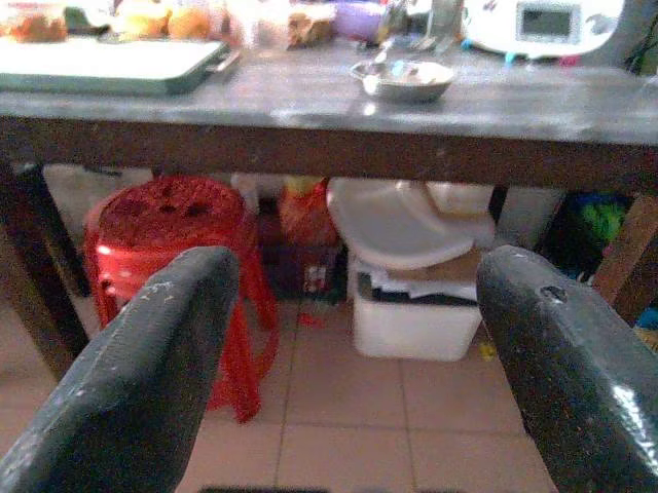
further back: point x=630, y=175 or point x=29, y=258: point x=29, y=258
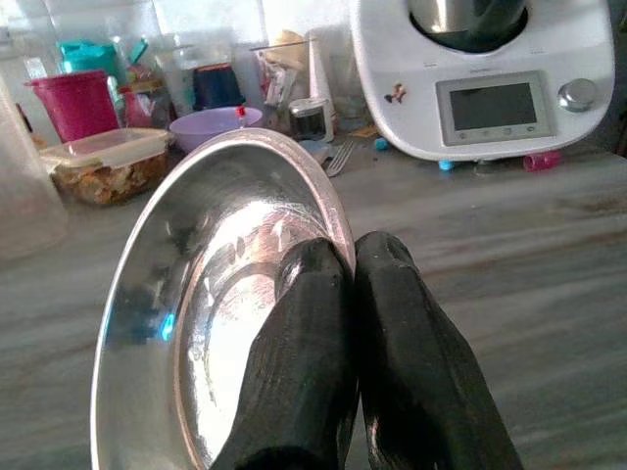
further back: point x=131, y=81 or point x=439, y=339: point x=131, y=81
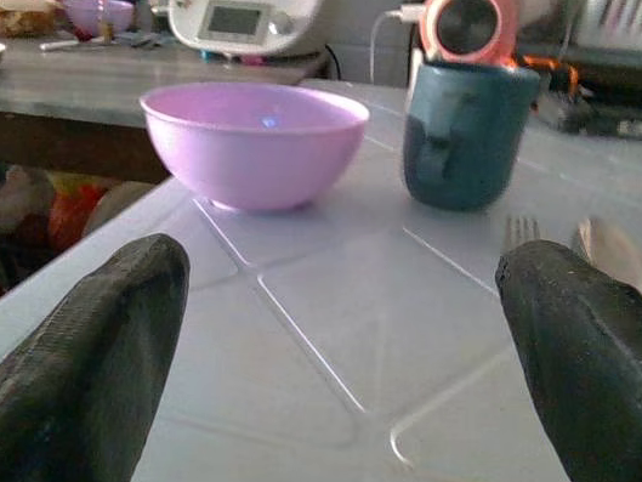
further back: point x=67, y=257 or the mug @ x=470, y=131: the mug @ x=470, y=131
